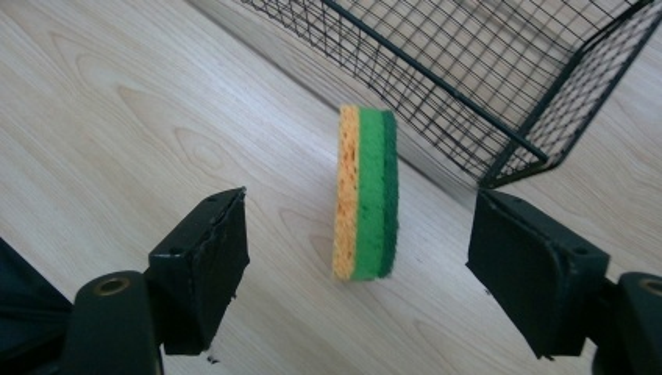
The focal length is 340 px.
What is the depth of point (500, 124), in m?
0.165
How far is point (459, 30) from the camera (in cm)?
26.3
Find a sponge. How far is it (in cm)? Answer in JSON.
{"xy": [367, 194], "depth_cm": 13.7}
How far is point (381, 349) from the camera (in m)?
0.222
